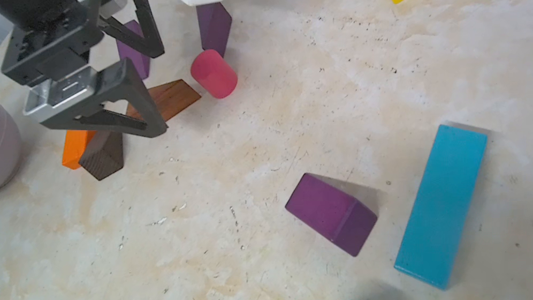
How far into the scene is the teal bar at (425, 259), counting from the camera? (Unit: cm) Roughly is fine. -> Around 20 centimeters.
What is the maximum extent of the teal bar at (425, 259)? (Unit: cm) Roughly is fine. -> Probably 9 centimeters.
